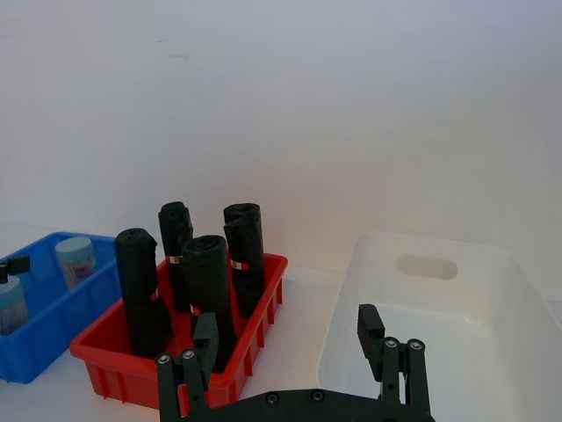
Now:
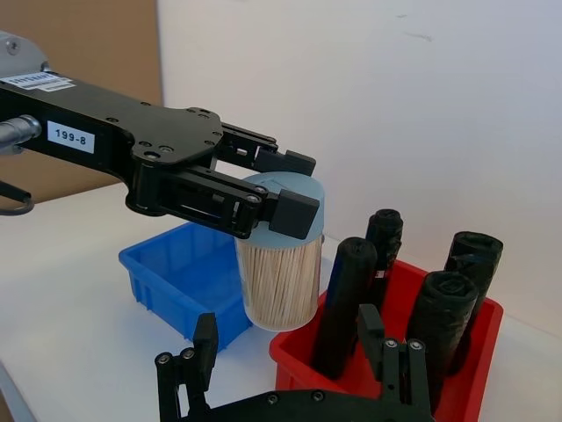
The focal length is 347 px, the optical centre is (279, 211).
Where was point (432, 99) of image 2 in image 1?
[204, 106]
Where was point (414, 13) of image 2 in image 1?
[169, 38]
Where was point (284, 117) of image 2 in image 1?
[89, 143]
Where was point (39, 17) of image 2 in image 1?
out of view
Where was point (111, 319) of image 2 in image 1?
out of view
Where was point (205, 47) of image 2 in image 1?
out of view
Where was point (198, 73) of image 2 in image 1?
out of view
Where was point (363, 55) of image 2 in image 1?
[141, 77]
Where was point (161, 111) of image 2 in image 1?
out of view
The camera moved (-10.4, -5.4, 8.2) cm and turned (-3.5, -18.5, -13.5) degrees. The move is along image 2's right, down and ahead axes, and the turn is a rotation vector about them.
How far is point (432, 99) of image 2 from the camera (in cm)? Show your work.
Same point in image 1: (204, 106)
Lens distortion: small
Without the rotation = (204, 106) rotated by (3.5, 18.5, 13.5) degrees = (346, 81)
Parallax in x = 346 - 432 = -86 px
Pixels from centre = 346 - 279 = 67 px
Depth = (focal length · move right - pixels from centre · move ahead) / parallax = (347 · (-10.4) - 67 · 8.2) / (-86) = (-3608.8 - 549.4) / (-86) = -4158.2 / (-86) = 48.4 cm
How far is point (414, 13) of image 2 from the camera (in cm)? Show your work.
Same point in image 1: (169, 38)
Lens distortion: small
Without the rotation = (169, 38) rotated by (3.5, 18.5, 13.5) degrees = (327, 8)
Parallax in x = 327 - 414 = -87 px
Pixels from centre = 327 - 279 = 48 px
Depth = (focal length · move right - pixels from centre · move ahead) / parallax = (347 · (-10.4) - 48 · 8.2) / (-87) = (-3608.8 - 393.6) / (-87) = -4002.4 / (-87) = 46.0 cm
